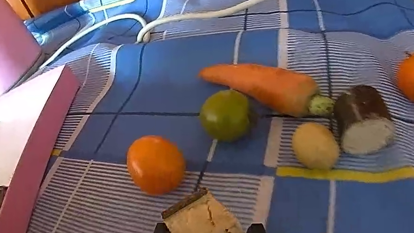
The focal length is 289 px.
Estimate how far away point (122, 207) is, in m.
0.179
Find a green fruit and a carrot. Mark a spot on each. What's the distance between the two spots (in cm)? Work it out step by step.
Green fruit: pixel (225, 114), depth ≈ 17.8 cm
Carrot: pixel (262, 84), depth ≈ 19.1 cm
Offset across the image ≈ 3.5 cm
Depth offset = 19.1 - 17.8 = 1.3 cm
Total distance = sqrt(offset across the image^2 + depth offset^2) = sqrt(3.5^2 + 1.3^2) = 3.7 cm
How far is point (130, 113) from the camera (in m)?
0.241
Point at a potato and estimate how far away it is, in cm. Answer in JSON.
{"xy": [314, 145], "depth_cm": 15.3}
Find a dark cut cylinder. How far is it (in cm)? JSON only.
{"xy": [362, 119], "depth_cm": 13.7}
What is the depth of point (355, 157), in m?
0.157
